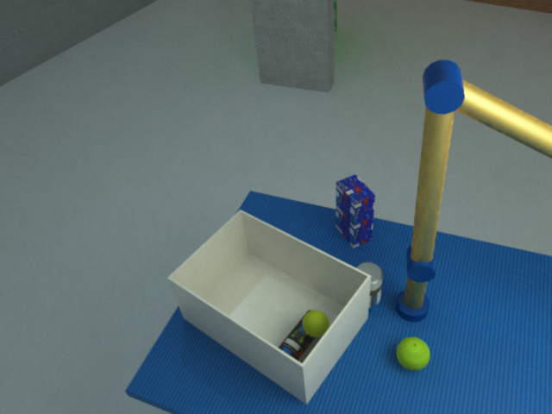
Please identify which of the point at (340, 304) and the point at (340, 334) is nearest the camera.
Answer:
the point at (340, 334)
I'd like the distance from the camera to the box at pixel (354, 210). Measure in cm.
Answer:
124 cm
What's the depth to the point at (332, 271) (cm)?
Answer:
114 cm
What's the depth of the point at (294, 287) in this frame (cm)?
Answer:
126 cm
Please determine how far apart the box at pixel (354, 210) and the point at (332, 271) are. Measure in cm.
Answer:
18 cm
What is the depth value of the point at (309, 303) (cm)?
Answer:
122 cm
